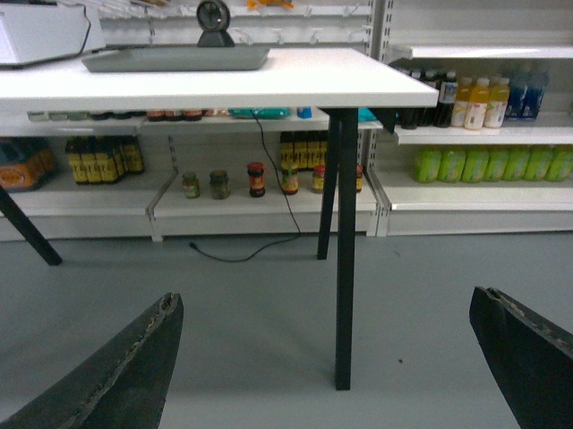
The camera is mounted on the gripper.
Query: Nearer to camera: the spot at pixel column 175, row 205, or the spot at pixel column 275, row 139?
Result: The spot at pixel column 175, row 205.
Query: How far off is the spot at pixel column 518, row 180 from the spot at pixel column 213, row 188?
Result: Approx. 1.37 m.
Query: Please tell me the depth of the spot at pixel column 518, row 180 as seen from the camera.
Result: Approx. 1.64 m.
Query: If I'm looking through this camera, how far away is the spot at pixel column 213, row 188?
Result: Approx. 1.46 m.
